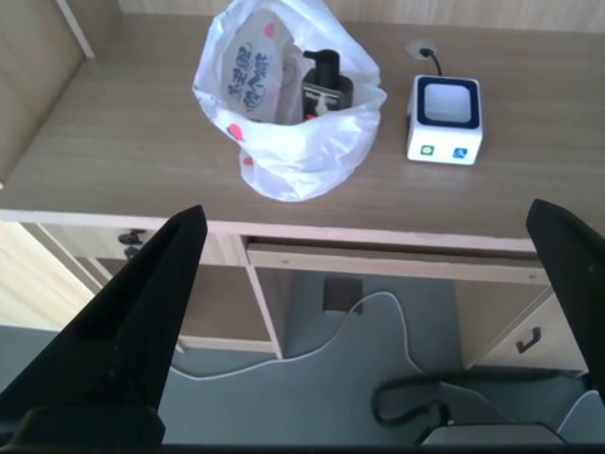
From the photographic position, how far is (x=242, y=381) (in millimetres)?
1127

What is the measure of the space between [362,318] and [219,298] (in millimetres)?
409

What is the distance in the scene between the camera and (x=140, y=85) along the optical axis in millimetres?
708

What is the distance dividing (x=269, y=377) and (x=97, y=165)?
74.7 cm

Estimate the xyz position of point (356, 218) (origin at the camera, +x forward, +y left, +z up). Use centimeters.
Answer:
(53.7, -7.0, 1.0)

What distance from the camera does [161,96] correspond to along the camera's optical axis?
0.69 m

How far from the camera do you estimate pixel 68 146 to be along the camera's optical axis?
62.9 cm

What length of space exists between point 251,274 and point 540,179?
1.559 ft

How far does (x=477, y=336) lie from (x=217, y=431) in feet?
2.28

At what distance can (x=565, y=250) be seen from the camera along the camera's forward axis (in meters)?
0.10

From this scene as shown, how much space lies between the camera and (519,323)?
77.1 cm

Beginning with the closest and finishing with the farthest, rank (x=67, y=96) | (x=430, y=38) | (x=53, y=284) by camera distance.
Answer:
(x=67, y=96), (x=430, y=38), (x=53, y=284)

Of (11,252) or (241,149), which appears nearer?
(241,149)

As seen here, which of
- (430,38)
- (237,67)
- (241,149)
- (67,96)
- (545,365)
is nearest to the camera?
(241,149)

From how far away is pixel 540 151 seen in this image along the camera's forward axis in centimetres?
59.6

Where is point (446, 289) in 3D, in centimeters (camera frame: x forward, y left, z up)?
(123.9, -43.8, -19.0)

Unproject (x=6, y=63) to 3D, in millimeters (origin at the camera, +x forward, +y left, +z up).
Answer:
(612, 415, 230)

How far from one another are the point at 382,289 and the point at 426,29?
73.5 centimetres

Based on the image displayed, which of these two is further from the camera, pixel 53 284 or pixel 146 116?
pixel 53 284

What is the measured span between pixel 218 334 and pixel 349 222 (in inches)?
26.93

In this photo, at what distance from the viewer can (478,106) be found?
563mm

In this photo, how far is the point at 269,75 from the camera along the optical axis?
652 mm

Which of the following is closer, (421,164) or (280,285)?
(421,164)
